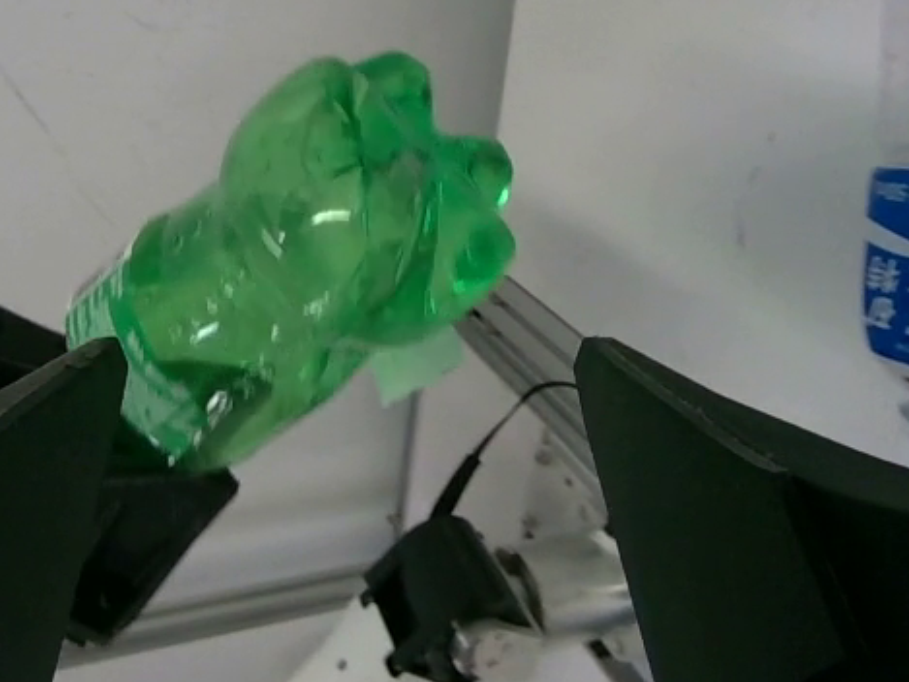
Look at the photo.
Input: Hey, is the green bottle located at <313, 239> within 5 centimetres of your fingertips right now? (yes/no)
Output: yes
